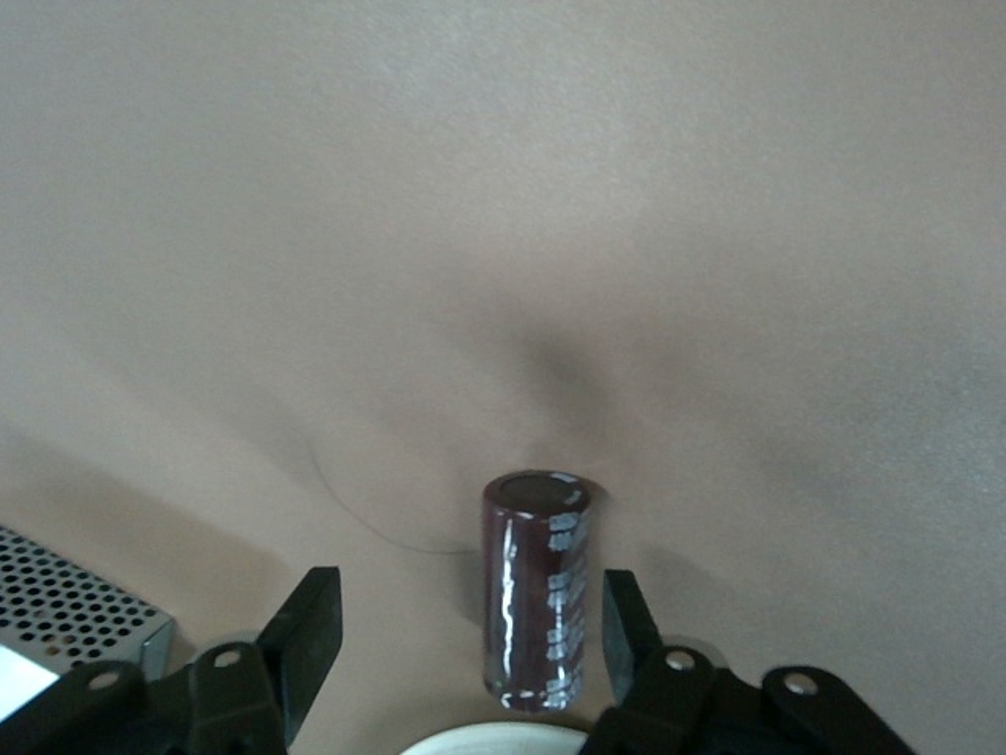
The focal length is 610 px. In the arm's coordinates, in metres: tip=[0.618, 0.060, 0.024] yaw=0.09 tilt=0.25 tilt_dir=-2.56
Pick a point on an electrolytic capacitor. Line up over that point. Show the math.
Electrolytic capacitor: pixel (536, 511)
Going straight down, the gripper lands at: (475, 602)
Error right in the image ≈ 0.018 m
Error up in the image ≈ 0.031 m
Image right, in the arm's axes = (cos(yaw), sin(yaw)) = (cos(0.09), sin(0.09)) = (0.996, 0.090)
Image up, in the arm's axes = (-sin(yaw), cos(yaw)) = (-0.090, 0.996)
Move = error right · image right + error up · image up = 0.018 · (0.996, 0.090) + 0.031 · (-0.090, 0.996) = (0.015, 0.032) m
New position = tip + move = (0.618, 0.060) + (0.015, 0.032) = (0.633, 0.092) m
Length of the move = √(0.015² + 0.032²) = 0.035 m
Lined up already (within 0.02 m)? 0.035 ≥ 0.02, so no
